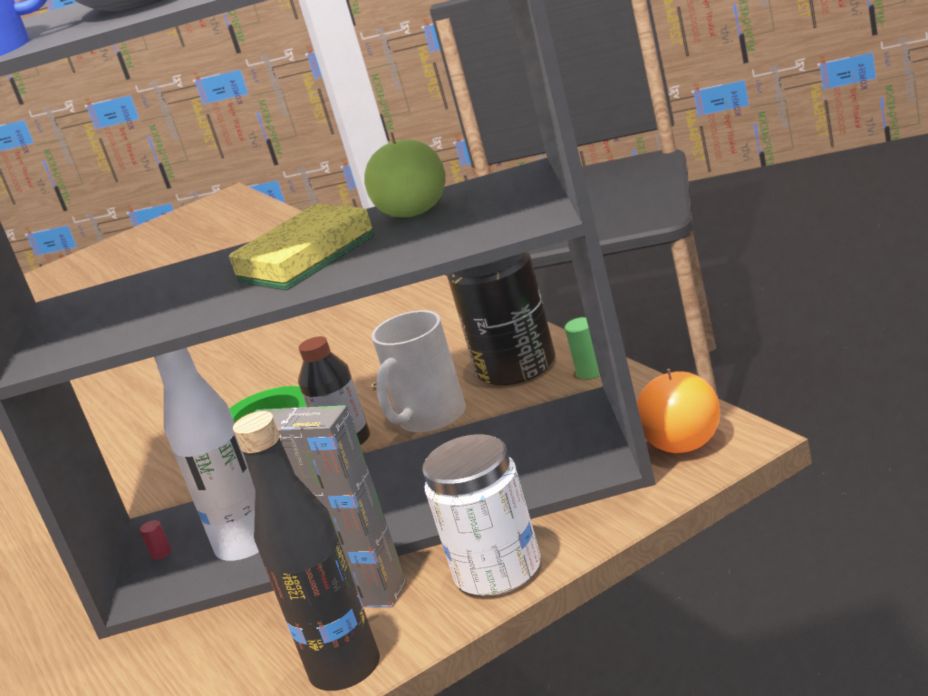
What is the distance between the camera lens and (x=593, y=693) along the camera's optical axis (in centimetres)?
211.4

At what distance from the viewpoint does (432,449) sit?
136.3 centimetres

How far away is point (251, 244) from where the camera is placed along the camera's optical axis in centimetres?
119.4

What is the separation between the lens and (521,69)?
274.2 centimetres

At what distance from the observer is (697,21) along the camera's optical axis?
3664mm

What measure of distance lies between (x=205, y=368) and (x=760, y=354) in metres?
1.525

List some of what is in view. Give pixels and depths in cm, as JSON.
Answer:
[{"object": "jar", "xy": [481, 515], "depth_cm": 110.0}]

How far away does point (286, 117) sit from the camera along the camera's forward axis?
3913mm

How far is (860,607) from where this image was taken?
2.132 meters

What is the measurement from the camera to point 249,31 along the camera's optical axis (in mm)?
3807

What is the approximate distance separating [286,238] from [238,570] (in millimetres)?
309

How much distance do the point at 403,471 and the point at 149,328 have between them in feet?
1.004

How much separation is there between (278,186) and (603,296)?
297.4cm

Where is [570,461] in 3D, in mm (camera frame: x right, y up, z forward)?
(98, -105, 1276)

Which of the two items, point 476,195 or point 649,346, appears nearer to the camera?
point 476,195

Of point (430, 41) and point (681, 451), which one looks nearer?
point (681, 451)

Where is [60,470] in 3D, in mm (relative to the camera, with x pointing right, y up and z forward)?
(-358, -109, 1226)

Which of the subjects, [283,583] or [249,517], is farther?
[249,517]
